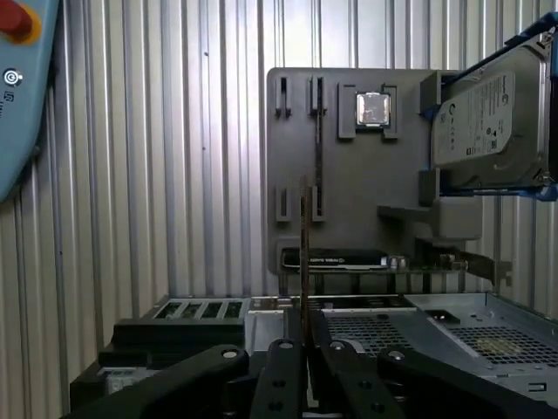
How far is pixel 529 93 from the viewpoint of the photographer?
225 mm

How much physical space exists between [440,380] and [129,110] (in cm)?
36.6

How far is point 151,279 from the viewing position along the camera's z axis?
14.33 inches

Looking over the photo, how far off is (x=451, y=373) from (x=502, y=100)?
0.761ft

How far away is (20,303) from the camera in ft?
1.186

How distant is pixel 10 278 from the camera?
360 mm

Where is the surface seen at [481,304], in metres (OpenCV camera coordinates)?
(0.217, 0.097, 0.367)

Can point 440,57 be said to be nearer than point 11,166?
No

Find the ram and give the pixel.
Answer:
(304, 253)

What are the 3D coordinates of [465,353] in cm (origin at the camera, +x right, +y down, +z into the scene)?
(12.6, 9.5, 23.1)

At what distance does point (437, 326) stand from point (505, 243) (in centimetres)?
16.7

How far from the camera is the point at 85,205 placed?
0.358 metres

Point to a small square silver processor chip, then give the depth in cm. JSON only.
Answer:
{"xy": [374, 108], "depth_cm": 34.5}

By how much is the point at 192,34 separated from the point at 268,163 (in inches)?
6.17

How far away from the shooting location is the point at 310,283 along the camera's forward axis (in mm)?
371

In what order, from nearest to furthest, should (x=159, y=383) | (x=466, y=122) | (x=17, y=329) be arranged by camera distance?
(x=159, y=383)
(x=466, y=122)
(x=17, y=329)

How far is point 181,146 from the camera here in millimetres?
359

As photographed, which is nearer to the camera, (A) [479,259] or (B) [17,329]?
(A) [479,259]

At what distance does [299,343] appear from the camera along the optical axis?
112mm

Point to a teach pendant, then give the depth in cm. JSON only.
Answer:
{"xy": [19, 97], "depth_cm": 32.0}
